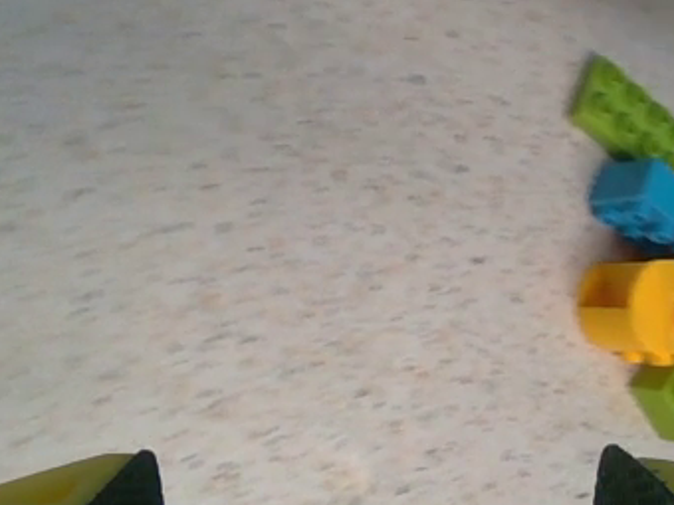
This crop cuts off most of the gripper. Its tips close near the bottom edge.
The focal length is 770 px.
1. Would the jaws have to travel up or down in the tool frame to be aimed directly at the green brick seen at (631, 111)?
Move the gripper down.
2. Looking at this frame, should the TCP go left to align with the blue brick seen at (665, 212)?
No.
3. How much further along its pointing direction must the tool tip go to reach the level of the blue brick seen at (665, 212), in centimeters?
21.5cm from the fingertips.
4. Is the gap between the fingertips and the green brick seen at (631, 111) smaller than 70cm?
Yes.
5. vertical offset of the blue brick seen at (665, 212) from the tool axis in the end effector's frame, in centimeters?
Go 7.0cm down.
